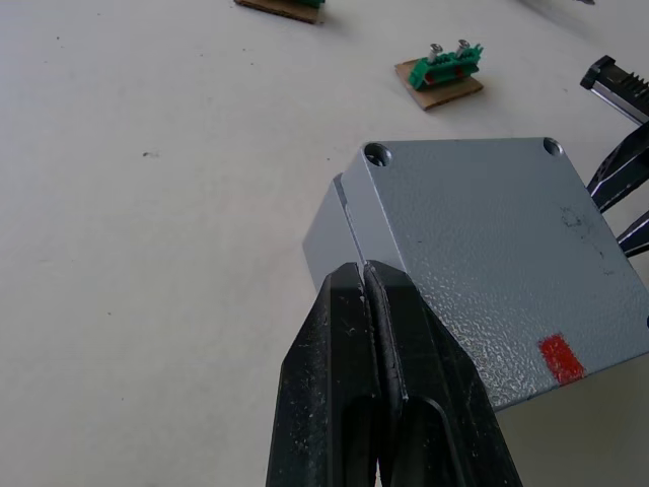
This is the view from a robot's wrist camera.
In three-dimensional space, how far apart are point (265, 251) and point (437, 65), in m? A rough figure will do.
0.14 meters or so.
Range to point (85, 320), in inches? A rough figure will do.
5 inches or so.
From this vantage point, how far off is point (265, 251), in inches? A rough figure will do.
Depth: 6 inches.
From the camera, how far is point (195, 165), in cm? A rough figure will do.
Maybe 15 centimeters.
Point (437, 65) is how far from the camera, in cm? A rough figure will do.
Its depth is about 21 centimeters.
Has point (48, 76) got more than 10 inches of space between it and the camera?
no
